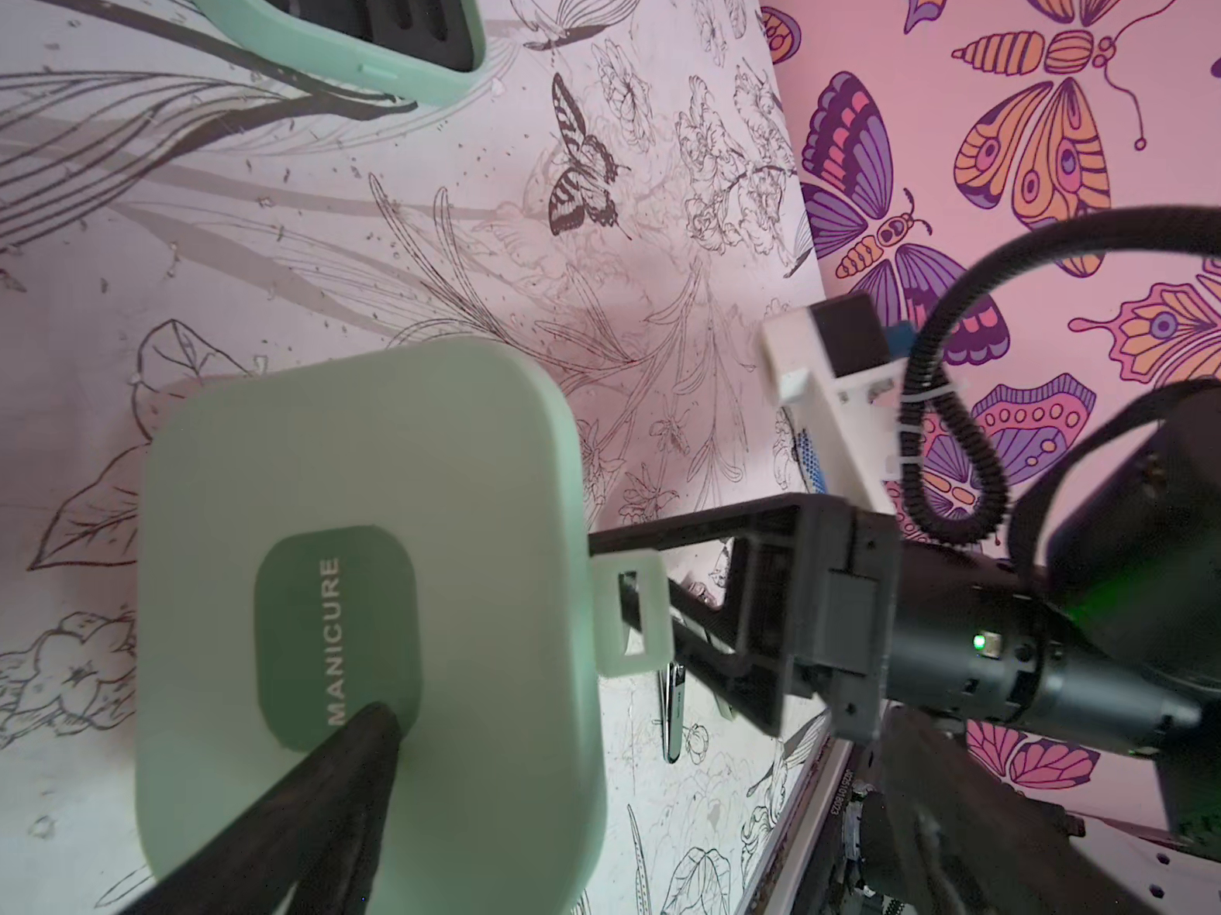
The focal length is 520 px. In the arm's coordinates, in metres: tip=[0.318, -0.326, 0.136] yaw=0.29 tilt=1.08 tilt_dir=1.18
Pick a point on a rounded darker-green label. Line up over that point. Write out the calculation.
Rounded darker-green label: at (337, 639)
Spot straight below the gripper: (363, 682)
Offset right in the picture: about -0.038 m
Offset up in the picture: about 0.017 m
Picture right, in the arm's axes = (cos(yaw), sin(yaw)) = (cos(0.29), sin(0.29)) = (0.958, 0.286)
Picture up, in the arm's axes = (-sin(yaw), cos(yaw)) = (-0.286, 0.958)
Move = offset right * picture right + offset up * picture up = -0.038 * (0.958, 0.286) + 0.017 * (-0.286, 0.958) = (-0.041, 0.005) m
Goal = tip + move = (0.318, -0.326) + (-0.041, 0.005) = (0.277, -0.321) m
Length of the move = sqrt((-0.041)^2 + 0.005^2) = 0.041 m
Lined up to begin with (within 0.02 m)? 0.041 >= 0.02, so no
